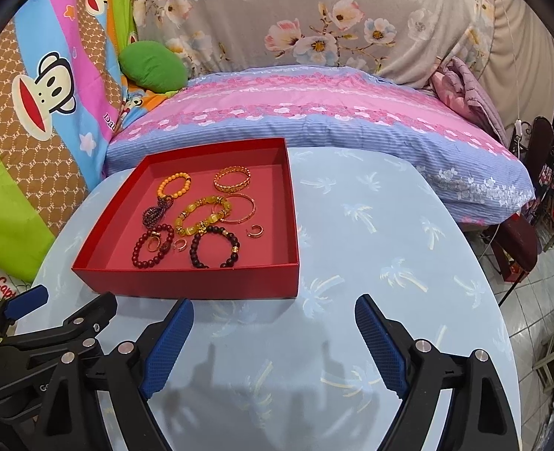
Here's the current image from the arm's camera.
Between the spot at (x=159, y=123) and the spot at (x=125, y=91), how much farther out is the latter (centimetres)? 8.5cm
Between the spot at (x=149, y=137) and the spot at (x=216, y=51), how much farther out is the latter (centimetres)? 43.6cm
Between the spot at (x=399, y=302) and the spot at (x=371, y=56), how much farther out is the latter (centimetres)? 66.7cm
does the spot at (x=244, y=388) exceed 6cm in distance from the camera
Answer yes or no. yes
